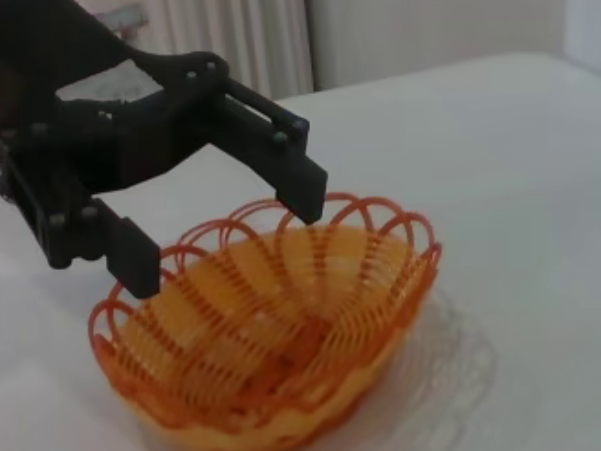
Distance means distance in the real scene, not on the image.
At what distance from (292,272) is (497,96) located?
0.337 meters

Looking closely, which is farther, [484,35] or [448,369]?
[484,35]

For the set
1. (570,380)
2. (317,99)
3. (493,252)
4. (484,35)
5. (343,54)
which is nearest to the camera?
(570,380)

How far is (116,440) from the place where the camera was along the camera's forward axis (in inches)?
17.82

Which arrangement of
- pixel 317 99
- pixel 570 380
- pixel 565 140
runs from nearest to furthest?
pixel 570 380
pixel 565 140
pixel 317 99

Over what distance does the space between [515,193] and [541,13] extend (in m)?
0.663

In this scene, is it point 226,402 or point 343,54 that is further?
point 343,54

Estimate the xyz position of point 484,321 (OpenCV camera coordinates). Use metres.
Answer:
(0.085, 0.045, 0.511)

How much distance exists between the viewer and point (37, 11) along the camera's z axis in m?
0.415

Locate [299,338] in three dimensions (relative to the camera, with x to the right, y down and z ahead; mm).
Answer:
(0, 52, 509)

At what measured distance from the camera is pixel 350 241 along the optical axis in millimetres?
531

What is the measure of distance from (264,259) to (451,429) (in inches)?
5.69

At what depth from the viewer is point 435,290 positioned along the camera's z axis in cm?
54.6

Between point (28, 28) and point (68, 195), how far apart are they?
74 mm

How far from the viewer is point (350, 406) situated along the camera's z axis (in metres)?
0.457

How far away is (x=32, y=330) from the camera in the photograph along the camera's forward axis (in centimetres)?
55.0

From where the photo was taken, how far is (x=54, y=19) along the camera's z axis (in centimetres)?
41.5

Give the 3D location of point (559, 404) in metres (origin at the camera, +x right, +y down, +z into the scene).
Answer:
(0.105, 0.072, 0.443)

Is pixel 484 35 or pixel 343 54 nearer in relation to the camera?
pixel 484 35

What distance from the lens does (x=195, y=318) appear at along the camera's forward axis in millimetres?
517

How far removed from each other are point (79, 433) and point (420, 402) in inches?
5.62

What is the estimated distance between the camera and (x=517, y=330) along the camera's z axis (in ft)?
1.643

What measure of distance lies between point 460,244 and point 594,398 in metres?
0.162
